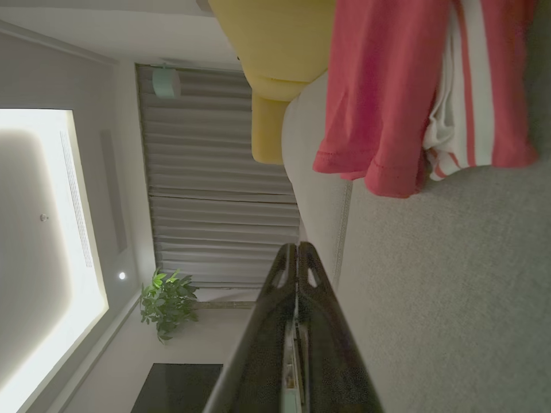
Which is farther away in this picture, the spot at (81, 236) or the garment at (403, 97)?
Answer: spot at (81, 236)
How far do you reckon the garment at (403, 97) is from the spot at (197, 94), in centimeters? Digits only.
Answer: 372.2
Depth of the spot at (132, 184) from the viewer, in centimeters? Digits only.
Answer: 378.7
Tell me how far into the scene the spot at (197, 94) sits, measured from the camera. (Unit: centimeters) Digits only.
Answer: 351.4
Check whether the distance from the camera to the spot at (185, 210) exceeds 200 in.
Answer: nope
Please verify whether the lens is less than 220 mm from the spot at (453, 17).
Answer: yep
